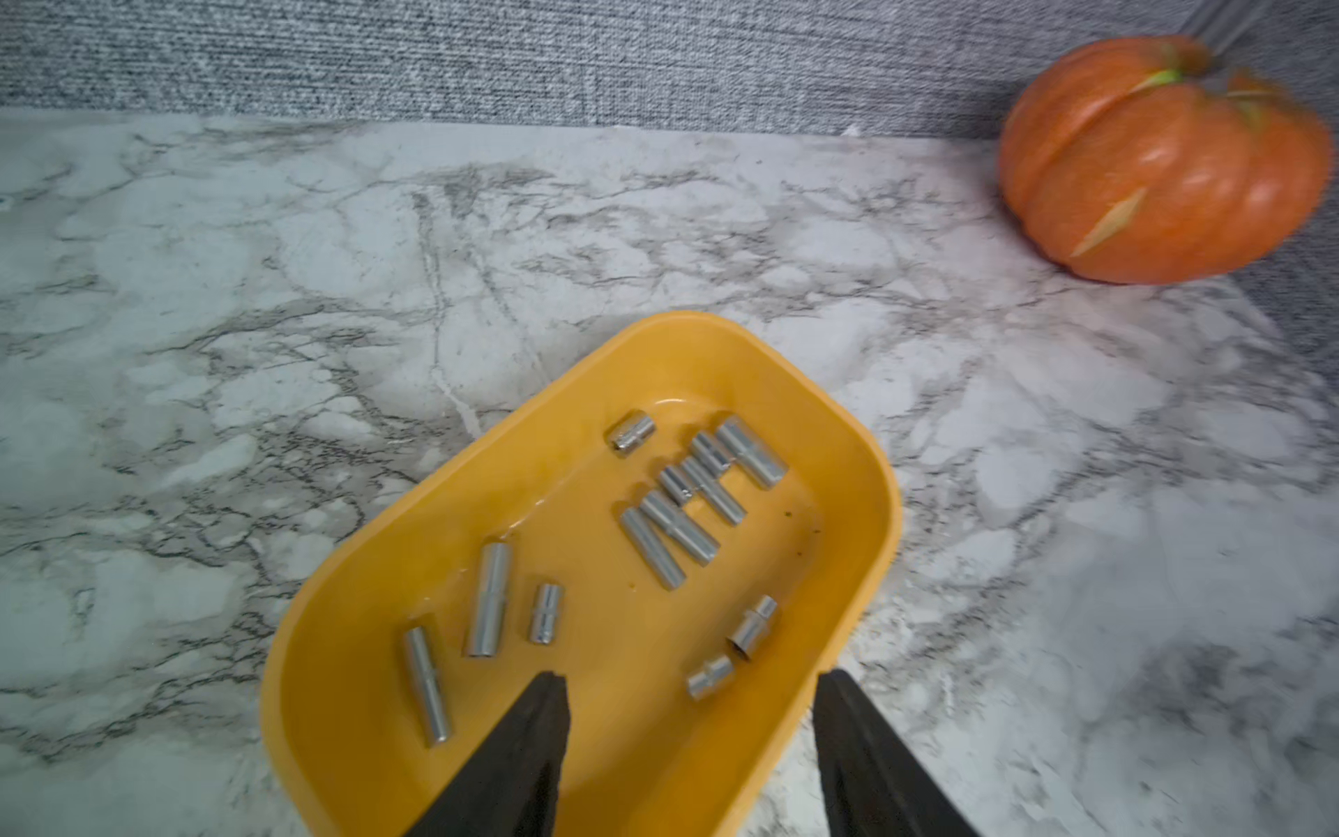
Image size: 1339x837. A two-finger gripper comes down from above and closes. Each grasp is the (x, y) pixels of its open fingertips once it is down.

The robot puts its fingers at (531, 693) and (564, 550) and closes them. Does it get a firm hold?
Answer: Yes

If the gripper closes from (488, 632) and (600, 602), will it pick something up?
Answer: No

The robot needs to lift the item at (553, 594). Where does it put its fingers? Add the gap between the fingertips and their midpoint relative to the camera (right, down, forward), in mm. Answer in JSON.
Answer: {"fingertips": [[539, 663], [552, 573]], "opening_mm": 37, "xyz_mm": [-65, 85, 221]}

